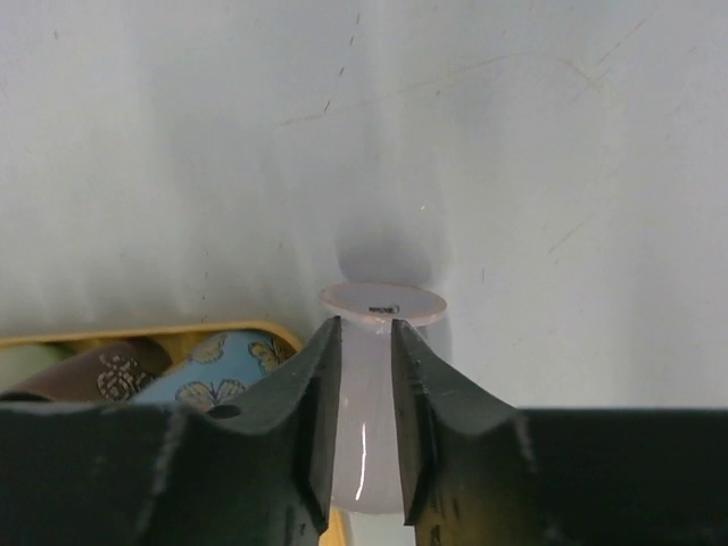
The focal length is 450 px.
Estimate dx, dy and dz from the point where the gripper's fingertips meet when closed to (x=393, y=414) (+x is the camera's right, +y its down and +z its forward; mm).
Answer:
(13, 49, 62)

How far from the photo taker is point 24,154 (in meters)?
0.28

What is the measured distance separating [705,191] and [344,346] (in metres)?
0.20

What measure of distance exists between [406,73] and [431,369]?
0.18 meters

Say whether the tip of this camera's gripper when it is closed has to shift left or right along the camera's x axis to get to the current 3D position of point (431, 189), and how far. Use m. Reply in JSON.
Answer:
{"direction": "right", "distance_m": 0.035}

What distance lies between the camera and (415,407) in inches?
3.26

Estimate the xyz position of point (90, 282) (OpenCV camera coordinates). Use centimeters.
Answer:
(-18.6, 0.4, 29.5)

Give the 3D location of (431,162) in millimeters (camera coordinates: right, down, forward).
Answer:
(34, -61, 239)

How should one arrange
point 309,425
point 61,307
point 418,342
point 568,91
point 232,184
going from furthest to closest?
point 61,307, point 232,184, point 568,91, point 418,342, point 309,425

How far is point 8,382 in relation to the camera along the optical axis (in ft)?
0.87

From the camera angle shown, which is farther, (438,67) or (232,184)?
(232,184)

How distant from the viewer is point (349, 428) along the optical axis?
0.21m

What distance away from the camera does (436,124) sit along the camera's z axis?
233mm

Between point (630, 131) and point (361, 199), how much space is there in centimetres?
14.1

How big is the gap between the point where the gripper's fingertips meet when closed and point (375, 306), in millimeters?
72

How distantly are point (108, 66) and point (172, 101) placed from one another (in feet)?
0.14

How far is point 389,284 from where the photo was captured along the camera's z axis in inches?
10.17

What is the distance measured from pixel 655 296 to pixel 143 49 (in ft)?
1.03

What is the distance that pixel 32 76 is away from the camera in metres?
0.26

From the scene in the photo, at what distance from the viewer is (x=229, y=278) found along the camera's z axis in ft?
0.91

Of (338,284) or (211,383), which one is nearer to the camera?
(211,383)

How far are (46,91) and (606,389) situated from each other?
37.6 cm

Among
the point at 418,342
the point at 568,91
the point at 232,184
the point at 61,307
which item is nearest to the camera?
the point at 418,342

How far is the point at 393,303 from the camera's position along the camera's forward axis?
0.750 ft

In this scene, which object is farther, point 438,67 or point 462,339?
point 462,339

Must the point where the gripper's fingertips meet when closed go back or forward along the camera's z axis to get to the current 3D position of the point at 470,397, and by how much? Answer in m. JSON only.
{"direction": "back", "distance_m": 0.068}

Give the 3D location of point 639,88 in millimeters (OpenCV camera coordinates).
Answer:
(131, -91, 213)
